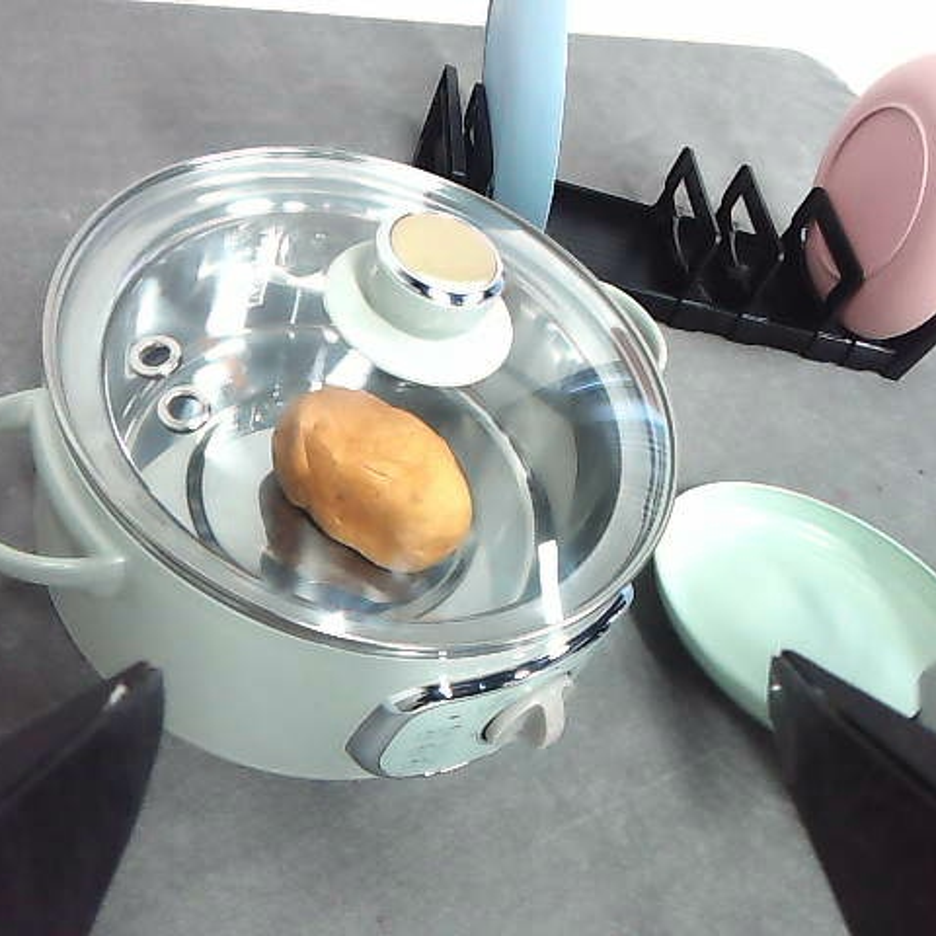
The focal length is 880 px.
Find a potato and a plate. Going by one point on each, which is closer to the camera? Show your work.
Potato: at (361, 463), depth ~ 35.6 cm
Plate: at (763, 570), depth ~ 54.3 cm
Compare the depths: 35.6 < 54.3
Closer: potato
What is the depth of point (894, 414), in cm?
69.2
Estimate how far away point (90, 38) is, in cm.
62.6
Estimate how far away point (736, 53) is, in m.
1.009
